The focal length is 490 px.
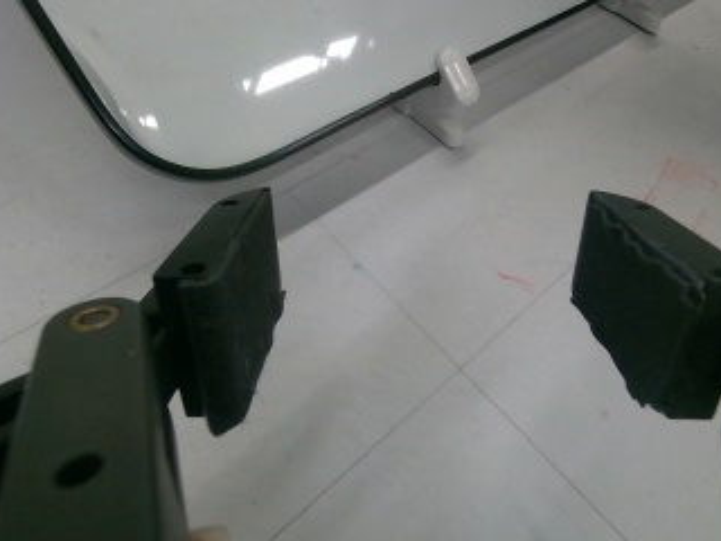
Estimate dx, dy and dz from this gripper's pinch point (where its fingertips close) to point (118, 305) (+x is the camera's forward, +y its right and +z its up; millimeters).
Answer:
(-25, -52, -10)

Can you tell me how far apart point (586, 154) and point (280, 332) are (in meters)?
0.16

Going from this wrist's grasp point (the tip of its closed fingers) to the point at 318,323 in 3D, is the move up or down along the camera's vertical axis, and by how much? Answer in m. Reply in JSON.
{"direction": "down", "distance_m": 0.022}

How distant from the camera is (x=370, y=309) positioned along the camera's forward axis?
0.16m

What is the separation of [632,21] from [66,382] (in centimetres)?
33.4

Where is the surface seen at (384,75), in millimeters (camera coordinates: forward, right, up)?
(174, 9, 69)

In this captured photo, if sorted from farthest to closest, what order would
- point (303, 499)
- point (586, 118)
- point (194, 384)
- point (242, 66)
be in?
point (586, 118) → point (242, 66) → point (303, 499) → point (194, 384)

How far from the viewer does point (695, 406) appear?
0.08m

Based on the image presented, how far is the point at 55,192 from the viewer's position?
0.592 feet

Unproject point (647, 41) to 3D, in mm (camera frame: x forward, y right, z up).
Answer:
(269, 166, 133)

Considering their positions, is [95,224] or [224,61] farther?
[95,224]

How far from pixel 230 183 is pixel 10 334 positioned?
0.08m

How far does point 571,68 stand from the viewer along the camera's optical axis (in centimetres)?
24.8

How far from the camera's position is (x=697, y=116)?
0.776 ft

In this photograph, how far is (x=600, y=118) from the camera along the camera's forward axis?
228 mm

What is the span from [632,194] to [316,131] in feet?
0.45

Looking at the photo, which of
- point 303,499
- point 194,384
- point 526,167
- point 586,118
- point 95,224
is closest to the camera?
point 194,384

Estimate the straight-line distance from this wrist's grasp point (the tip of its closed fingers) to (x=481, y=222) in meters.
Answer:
0.09

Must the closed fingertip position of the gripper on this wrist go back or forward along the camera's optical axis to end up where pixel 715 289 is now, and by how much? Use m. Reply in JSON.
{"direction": "back", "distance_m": 0.037}

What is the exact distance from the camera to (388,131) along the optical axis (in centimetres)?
21.1

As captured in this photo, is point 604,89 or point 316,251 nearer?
point 316,251

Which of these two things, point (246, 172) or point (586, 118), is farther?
point (586, 118)

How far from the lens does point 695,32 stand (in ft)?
0.92

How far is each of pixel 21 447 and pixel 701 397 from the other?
0.10m

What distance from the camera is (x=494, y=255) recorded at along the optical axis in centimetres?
17.9

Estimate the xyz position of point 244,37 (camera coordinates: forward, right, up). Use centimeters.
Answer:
(15.1, -3.5, 7.1)

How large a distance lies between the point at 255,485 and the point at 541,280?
11.6cm
